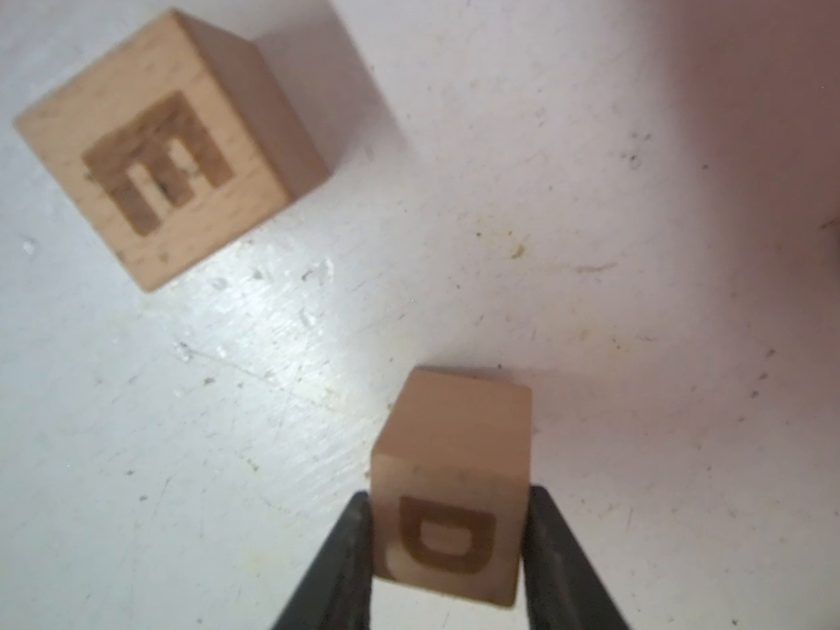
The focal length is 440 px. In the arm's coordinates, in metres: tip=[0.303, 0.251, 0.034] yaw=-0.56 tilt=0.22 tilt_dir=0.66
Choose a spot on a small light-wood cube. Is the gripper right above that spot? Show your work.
Small light-wood cube: at (172, 140)
Where the gripper would land: (458, 513)
Offset right in the picture ≈ -0.044 m
Offset up in the picture ≈ 0.072 m
Picture right, in the arm's axes = (cos(yaw), sin(yaw)) = (cos(-0.56), sin(-0.56)) = (0.847, -0.531)
Picture up, in the arm's axes = (-sin(yaw), cos(yaw)) = (0.531, 0.847)
Move = offset right * picture right + offset up * picture up = -0.044 * (0.847, -0.531) + 0.072 * (0.531, 0.847) = (0.001, 0.084) m
Target = tip + move = (0.303, 0.251) + (0.001, 0.084) = (0.304, 0.335) m
Length of the move = sqrt(0.001^2 + 0.084^2) = 0.084 m
Lined up (within 0.02 m)? 0.084 >= 0.02, so no
